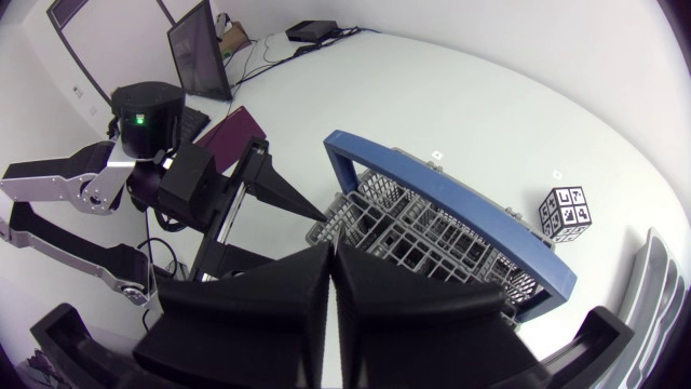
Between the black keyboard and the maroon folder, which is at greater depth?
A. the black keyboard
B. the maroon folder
A

